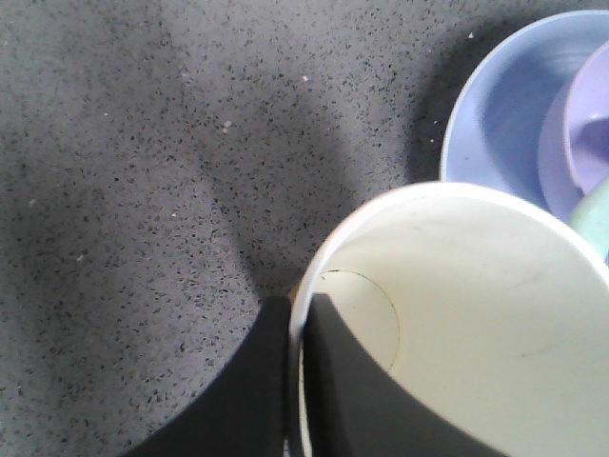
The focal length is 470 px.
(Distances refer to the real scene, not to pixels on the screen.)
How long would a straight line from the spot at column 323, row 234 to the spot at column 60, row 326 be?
distance from the spot at column 323, row 234 to the spot at column 60, row 326 is roughly 139 mm
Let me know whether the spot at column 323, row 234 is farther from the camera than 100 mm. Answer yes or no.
yes
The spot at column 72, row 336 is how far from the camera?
Looking through the camera, the spot at column 72, row 336 is about 232 mm away.
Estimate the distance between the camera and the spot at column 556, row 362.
Looking through the camera, the spot at column 556, row 362 is about 132 mm away.
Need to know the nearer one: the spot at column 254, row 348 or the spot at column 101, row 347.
Comparing the spot at column 254, row 348 and the spot at column 101, row 347, the smaller distance from the camera belongs to the spot at column 254, row 348.
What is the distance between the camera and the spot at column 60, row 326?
From the viewpoint of this photo, the spot at column 60, row 326 is 232 mm away.
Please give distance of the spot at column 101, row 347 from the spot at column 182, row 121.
The spot at column 182, row 121 lies at a distance from the spot at column 101, row 347 of about 123 mm.
